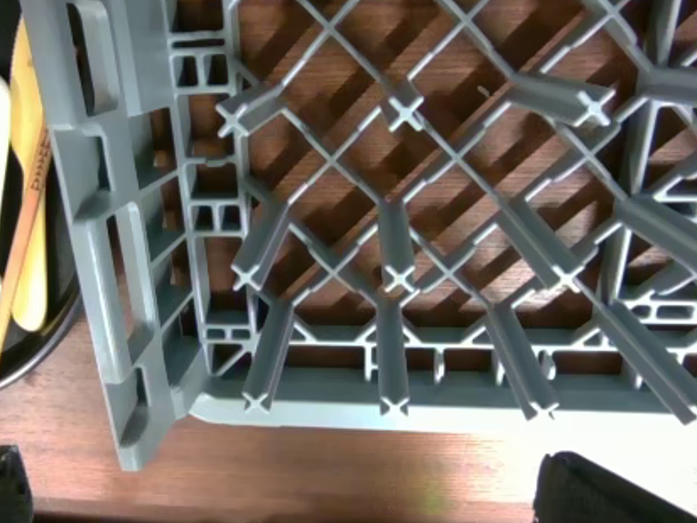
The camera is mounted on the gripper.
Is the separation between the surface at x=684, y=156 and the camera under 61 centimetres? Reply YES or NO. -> YES.
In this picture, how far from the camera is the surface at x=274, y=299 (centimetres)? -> 28.0
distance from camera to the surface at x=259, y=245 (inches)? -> 8.0
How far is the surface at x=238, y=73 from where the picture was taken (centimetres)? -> 23.7
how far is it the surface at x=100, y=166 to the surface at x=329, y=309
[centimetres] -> 14.2
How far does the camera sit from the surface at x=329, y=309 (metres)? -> 0.289
